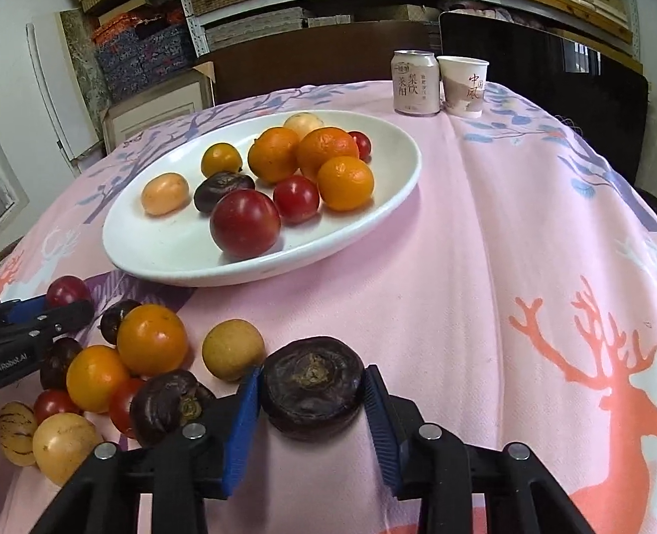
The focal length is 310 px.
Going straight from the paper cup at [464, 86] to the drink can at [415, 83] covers 2.6 inches.
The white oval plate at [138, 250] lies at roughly 7.6 inches from the camera.
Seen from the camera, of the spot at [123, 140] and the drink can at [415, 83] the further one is the spot at [123, 140].
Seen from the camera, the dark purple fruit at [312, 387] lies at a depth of 4.2 inches.
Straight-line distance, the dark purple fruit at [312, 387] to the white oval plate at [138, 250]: 6.7 inches.
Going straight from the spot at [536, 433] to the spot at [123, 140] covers 63.5 inches.
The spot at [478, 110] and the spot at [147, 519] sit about 20.2 inches from each other.
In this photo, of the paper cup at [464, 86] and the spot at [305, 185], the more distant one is the paper cup at [464, 86].
